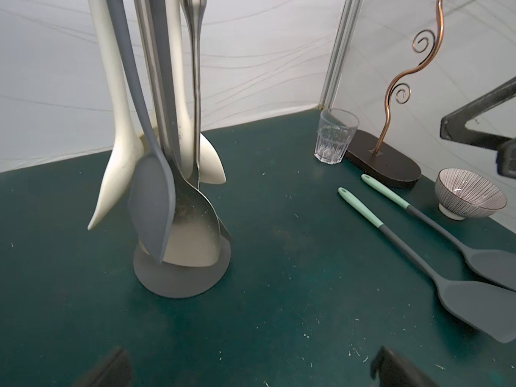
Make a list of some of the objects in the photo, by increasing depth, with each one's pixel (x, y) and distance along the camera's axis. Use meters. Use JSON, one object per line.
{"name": "gray spatula", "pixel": [151, 204], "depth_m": 0.244}
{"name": "striped bowl", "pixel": [461, 194], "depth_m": 0.487}
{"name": "clear drinking glass", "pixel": [336, 128], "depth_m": 0.522}
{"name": "copper wire stand", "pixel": [376, 158], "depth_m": 0.573}

